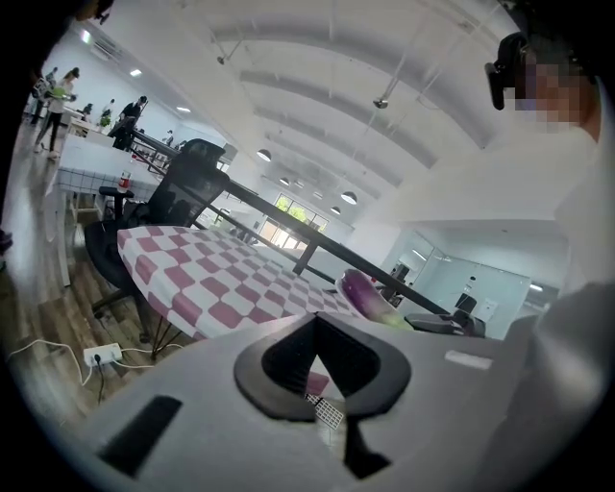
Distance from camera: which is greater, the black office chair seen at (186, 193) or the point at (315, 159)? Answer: the point at (315, 159)
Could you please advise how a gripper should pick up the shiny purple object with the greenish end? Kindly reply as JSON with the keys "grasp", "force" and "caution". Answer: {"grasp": "close the jaws across its narrower width, near the middle", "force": "gentle", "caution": "its surface looks smooth, so check that it isn't slipping before lifting"}
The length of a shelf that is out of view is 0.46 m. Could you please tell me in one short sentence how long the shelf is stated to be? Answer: The shelf is stated to be 0.46 m long.
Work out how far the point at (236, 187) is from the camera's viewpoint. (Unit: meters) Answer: ~0.90 m
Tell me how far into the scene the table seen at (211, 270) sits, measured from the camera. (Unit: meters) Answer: ~0.47 m
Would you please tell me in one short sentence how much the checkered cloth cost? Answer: I'm sorry, but the price of the cloth can't be told from a photo.
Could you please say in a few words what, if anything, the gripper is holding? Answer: Nothing that can be seen.
